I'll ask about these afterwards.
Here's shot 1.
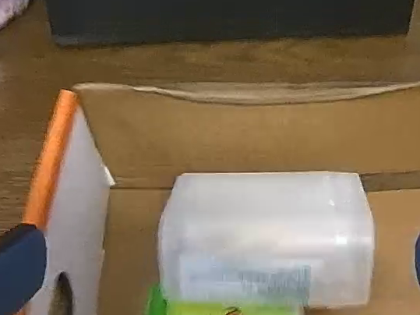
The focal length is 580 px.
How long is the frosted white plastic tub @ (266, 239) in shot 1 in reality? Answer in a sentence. Measured end to end, the frosted white plastic tub @ (266, 239) in shot 1 is approximately 8.8 centimeters.
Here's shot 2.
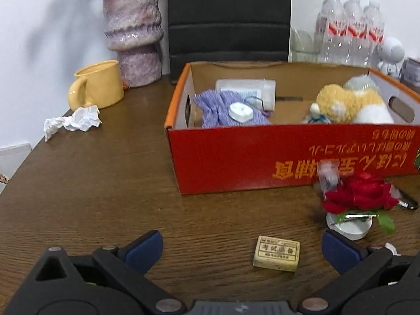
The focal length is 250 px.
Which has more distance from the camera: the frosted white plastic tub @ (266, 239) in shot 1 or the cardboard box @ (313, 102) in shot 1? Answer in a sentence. Out of the cardboard box @ (313, 102) in shot 1 and the frosted white plastic tub @ (266, 239) in shot 1, the one further from the camera is the cardboard box.
